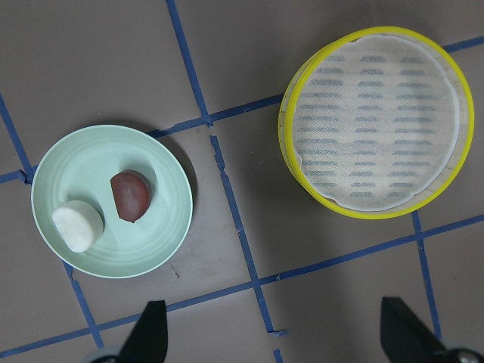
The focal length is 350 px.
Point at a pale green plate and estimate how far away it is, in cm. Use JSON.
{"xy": [78, 168], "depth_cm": 45.3}
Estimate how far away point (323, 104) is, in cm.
42.8
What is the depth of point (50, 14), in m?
0.422
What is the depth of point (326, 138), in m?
0.437
